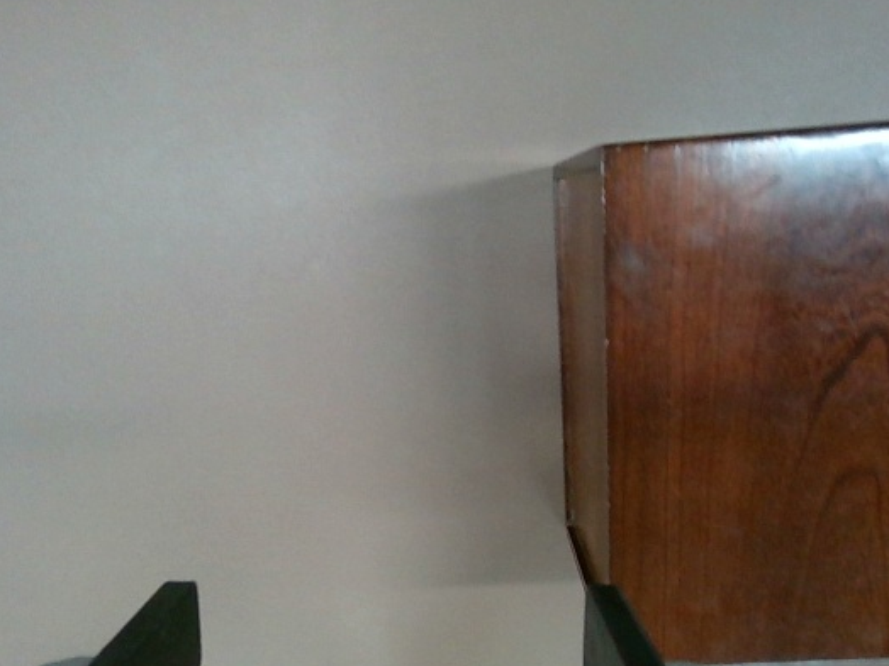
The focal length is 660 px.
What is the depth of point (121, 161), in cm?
58.5
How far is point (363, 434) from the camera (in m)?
0.636
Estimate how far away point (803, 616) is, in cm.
42.9
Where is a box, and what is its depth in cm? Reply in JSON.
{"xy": [784, 380], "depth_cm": 39.2}
